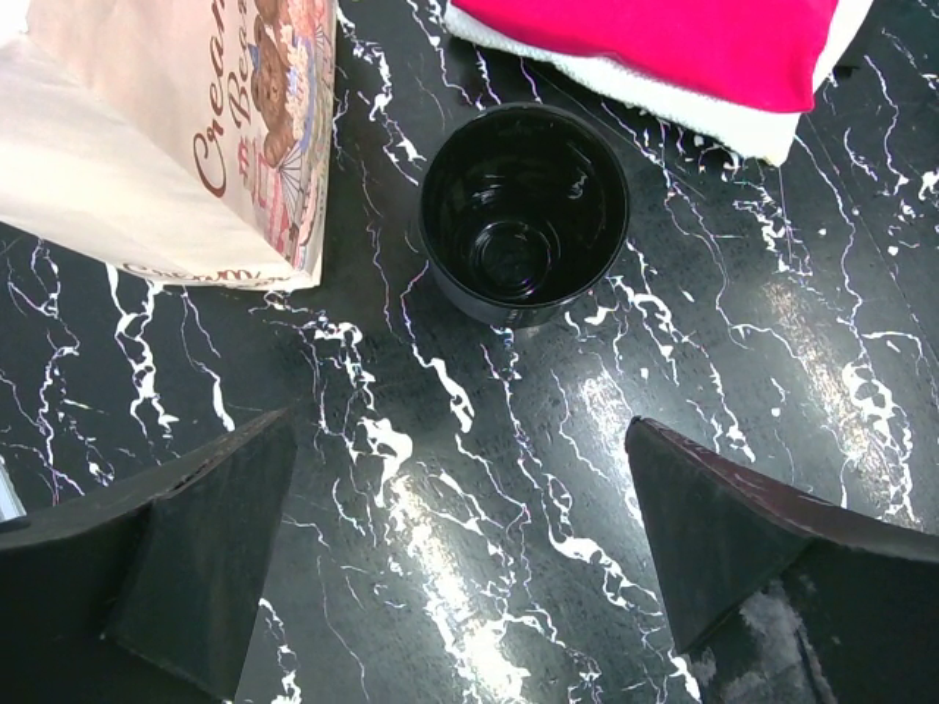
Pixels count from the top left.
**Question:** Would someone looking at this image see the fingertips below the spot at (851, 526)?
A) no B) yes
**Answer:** A)

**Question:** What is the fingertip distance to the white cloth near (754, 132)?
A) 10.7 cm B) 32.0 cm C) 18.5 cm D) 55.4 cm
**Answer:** B)

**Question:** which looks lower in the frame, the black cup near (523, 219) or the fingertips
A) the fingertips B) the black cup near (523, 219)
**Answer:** A)

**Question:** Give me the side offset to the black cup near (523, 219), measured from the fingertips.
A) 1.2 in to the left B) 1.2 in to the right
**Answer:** B)

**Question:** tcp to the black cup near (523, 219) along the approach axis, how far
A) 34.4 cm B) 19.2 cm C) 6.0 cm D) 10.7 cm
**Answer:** B)

